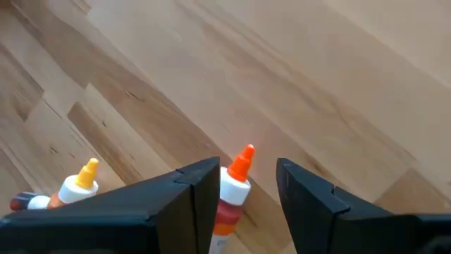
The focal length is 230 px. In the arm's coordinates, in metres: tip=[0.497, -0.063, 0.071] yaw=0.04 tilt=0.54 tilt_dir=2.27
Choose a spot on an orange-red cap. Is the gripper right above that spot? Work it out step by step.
Orange-red cap: at (237, 176)
Spot straight below the gripper: (275, 156)
Gap right in the image ≈ -0.024 m
Gap up in the image ≈ -0.013 m
Image right, in the arm's axes = (cos(yaw), sin(yaw)) = (cos(0.04), sin(0.04)) = (0.999, 0.040)
Image up, in the arm's axes = (-sin(yaw), cos(yaw)) = (-0.040, 0.999)
Move = gap right × image right + gap up × image up = -0.024 × (0.999, 0.040) + (-0.013) × (-0.040, 0.999) = (-0.023, -0.014) m
Goal = tip + move = (0.497, -0.063) + (-0.023, -0.014) = (0.474, -0.077) m
Distance to move = √((-0.023)² + (-0.014)²) = 0.027 m
Lined up (within 0.02 m)? 0.027 ≥ 0.02, so no
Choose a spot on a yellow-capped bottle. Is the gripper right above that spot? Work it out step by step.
Yellow-capped bottle: at (80, 179)
Spot straight below the gripper: (275, 156)
Gap right in the image ≈ -0.165 m
Gap up in the image ≈ -0.022 m
Image right, in the arm's axes = (cos(yaw), sin(yaw)) = (cos(0.04), sin(0.04)) = (0.999, 0.040)
Image up, in the arm's axes = (-sin(yaw), cos(yaw)) = (-0.040, 0.999)
Move = gap right × image right + gap up × image up = -0.165 × (0.999, 0.040) + (-0.022) × (-0.040, 0.999) = (-0.164, -0.029) m
Goal = tip + move = (0.497, -0.063) + (-0.164, -0.029) = (0.333, -0.092) m
Distance to move = √((-0.164)² + (-0.029)²) = 0.167 m
Lined up (within 0.02 m)? 0.167 ≥ 0.02, so no
